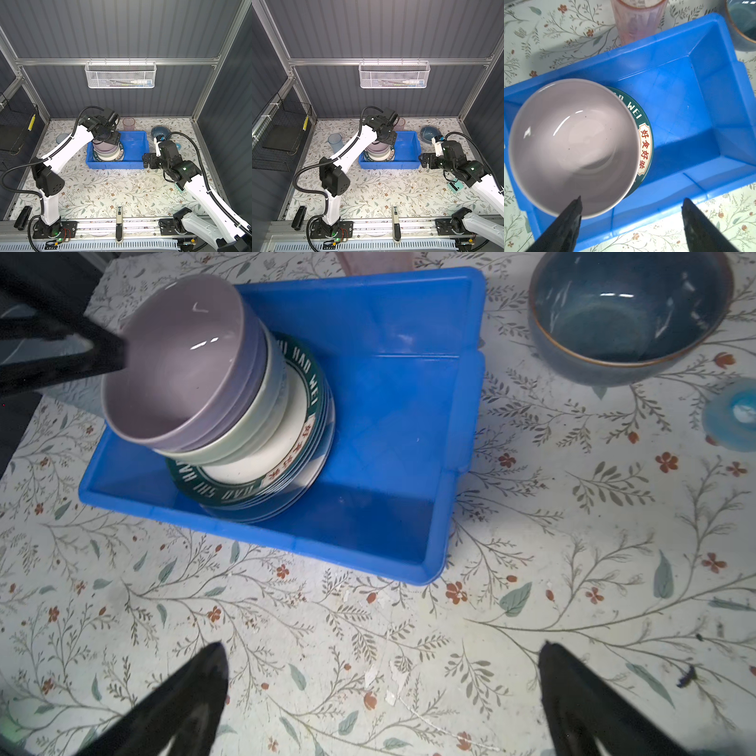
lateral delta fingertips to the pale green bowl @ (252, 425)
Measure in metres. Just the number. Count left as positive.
+0.116
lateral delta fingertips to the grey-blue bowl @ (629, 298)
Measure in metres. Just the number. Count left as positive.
-0.238
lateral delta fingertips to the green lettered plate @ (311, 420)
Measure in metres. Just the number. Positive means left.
+0.072
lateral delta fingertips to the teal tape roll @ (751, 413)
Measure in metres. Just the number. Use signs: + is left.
-0.300
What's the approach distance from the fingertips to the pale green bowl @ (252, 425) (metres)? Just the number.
0.215
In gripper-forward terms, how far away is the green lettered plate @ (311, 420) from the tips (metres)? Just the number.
0.256
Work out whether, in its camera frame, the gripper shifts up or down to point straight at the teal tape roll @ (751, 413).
up
